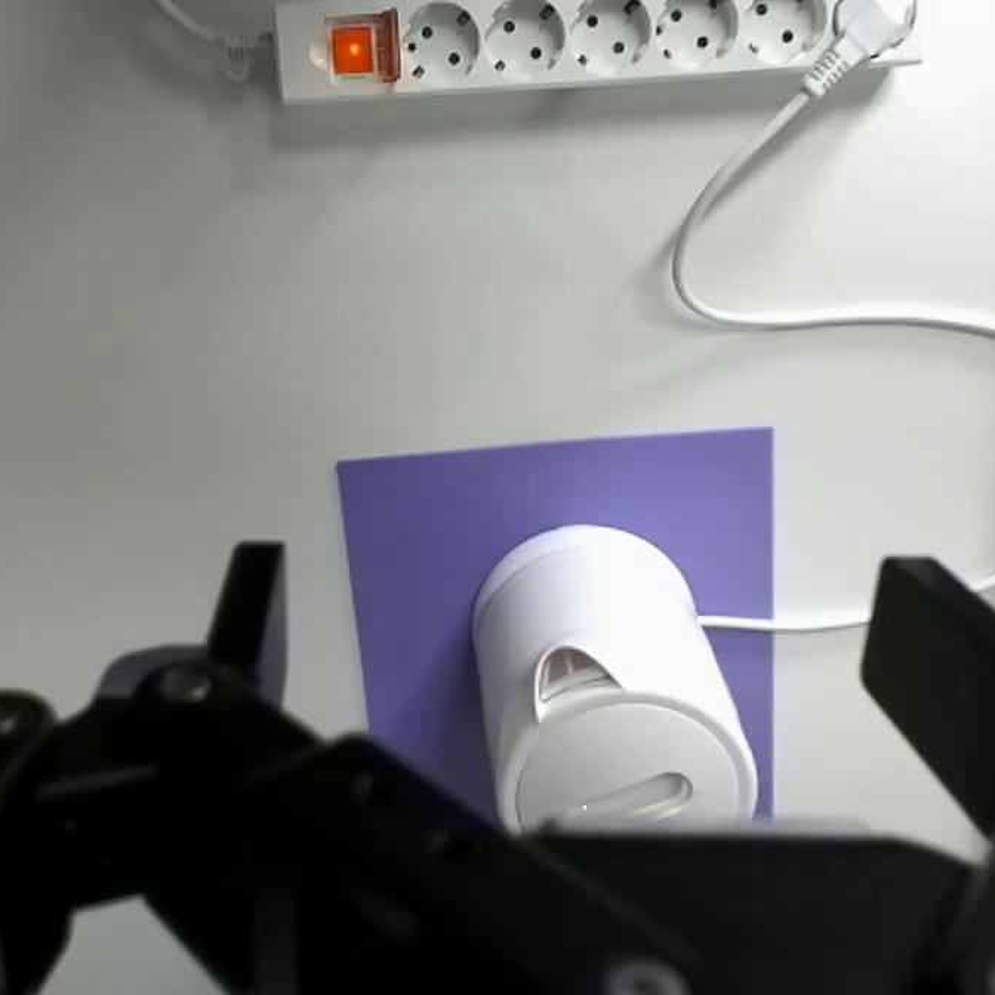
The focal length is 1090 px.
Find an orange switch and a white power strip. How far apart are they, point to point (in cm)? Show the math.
Orange switch: at (350, 37), depth ≈ 55.2 cm
White power strip: at (692, 27), depth ≈ 55.1 cm
Gap in the image plane ≈ 17.3 cm
Depth gap = 55.2 - 55.1 = 0.1 cm
Distance = √(gap in the image plane² + depth gap²) = √(17.3² + 0.1²) = 17.3 cm
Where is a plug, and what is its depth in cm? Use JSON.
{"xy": [877, 8], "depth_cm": 52.5}
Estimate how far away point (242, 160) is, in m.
0.60
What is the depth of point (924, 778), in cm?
70.2
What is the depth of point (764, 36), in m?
0.55
